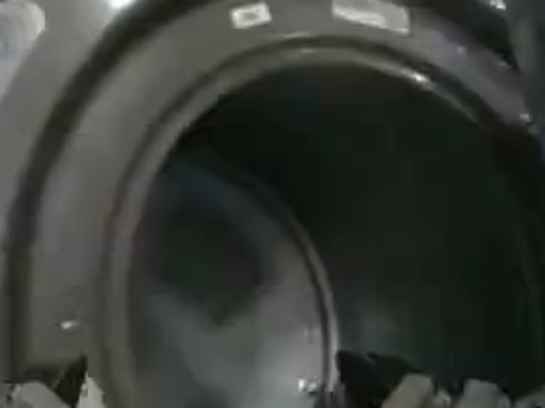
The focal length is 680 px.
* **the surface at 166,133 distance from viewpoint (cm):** 46
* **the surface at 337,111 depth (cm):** 55
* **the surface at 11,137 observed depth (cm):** 43
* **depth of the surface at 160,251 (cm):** 49
